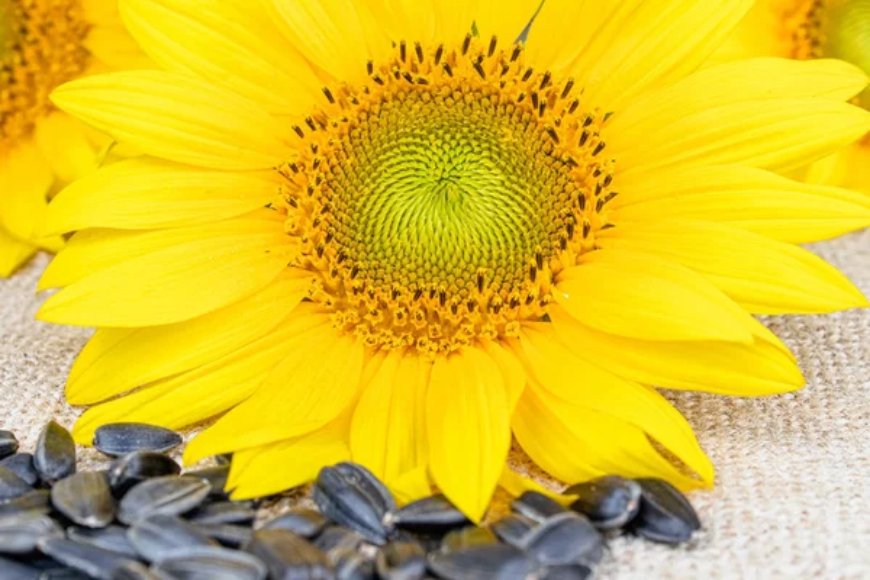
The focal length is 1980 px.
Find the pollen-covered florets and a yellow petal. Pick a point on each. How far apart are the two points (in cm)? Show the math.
Pollen-covered florets: at (447, 193), depth ≈ 26.3 cm
Yellow petal: at (743, 266), depth ≈ 25.3 cm
Offset in the image plane ≈ 3.9 cm
Depth offset = 26.3 - 25.3 = 1.0 cm
Distance = √(offset in the image plane² + depth offset²) = √(3.9² + 1.0²) = 4.0 cm
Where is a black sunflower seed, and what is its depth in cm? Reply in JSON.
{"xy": [161, 498], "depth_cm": 24.0}
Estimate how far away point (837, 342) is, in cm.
29.6
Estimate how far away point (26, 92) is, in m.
0.319
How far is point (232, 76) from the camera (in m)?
0.269
